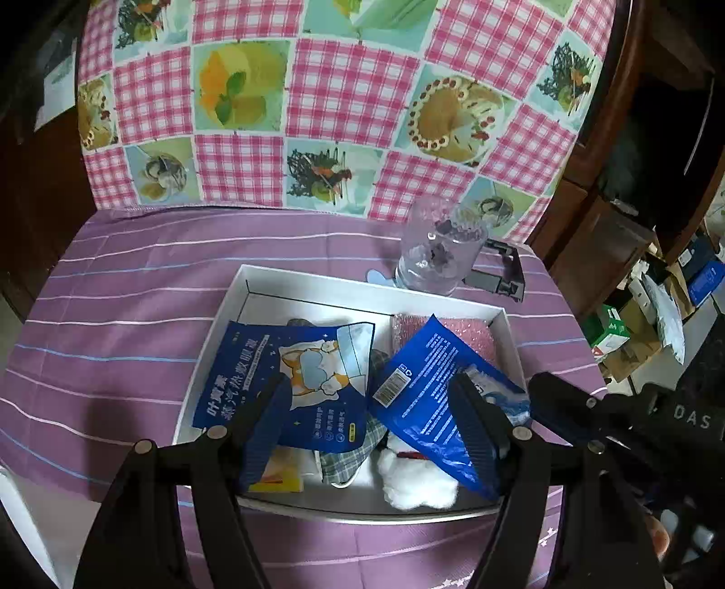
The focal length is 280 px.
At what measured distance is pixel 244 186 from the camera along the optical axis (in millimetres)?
330

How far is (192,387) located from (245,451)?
0.128 metres

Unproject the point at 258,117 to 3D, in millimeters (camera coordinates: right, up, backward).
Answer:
(-124, 211, -245)

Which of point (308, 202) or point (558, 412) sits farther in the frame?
point (308, 202)

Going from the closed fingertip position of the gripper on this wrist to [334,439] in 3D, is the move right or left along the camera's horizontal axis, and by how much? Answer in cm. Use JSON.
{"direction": "left", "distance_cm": 2.0}

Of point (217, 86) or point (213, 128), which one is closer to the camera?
point (217, 86)

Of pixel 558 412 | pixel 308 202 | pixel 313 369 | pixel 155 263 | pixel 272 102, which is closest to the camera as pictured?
pixel 558 412

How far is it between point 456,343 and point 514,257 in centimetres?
23.5

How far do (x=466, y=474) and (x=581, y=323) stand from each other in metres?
0.906

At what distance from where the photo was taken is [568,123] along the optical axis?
0.749 ft

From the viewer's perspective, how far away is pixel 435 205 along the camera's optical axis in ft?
0.859

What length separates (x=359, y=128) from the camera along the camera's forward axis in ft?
0.884

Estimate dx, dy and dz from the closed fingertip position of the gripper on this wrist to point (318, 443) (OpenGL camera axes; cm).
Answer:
(-3.0, -4.8, -1.8)

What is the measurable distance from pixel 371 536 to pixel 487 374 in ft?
0.513

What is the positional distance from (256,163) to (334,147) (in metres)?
0.102

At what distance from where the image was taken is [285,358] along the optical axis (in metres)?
0.191

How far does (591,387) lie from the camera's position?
26.6cm

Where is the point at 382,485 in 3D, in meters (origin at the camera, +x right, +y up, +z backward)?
(0.011, -0.136, -0.176)

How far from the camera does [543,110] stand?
221mm

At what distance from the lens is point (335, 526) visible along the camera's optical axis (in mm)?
151

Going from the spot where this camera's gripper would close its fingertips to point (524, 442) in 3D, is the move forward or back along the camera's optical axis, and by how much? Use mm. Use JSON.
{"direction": "back", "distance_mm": 63}

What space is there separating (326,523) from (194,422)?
0.388 feet

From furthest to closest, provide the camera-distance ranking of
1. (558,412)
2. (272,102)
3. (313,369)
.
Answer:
1. (272,102)
2. (313,369)
3. (558,412)

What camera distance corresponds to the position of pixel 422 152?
0.983 ft

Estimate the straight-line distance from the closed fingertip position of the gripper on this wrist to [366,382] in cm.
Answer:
5.7

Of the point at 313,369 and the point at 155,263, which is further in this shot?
the point at 155,263

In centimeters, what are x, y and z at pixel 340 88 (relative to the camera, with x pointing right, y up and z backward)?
(-2.9, 22.2, -22.3)
